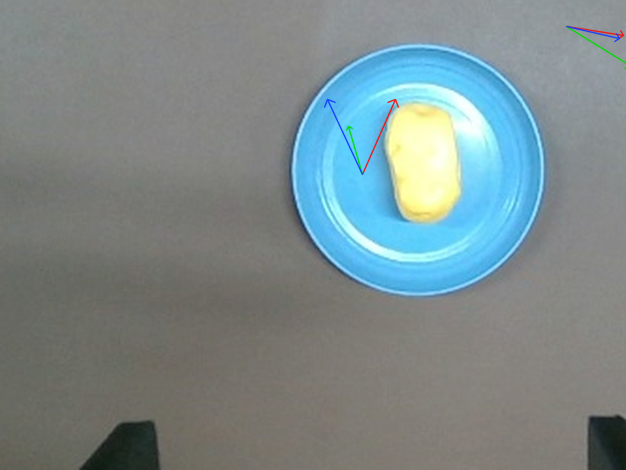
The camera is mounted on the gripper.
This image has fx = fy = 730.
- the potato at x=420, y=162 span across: 51mm.
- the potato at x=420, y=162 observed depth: 540mm.
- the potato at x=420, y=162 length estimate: 91mm.
